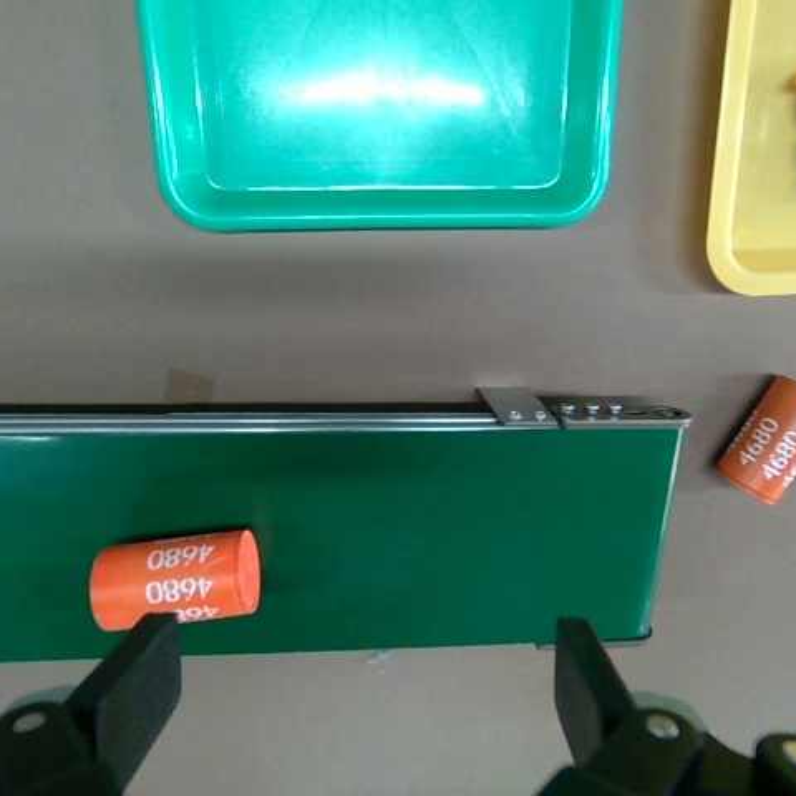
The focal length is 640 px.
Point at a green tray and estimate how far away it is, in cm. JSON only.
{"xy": [305, 115], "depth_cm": 36.4}
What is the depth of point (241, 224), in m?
0.360
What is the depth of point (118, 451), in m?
0.349
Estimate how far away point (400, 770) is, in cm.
53.0
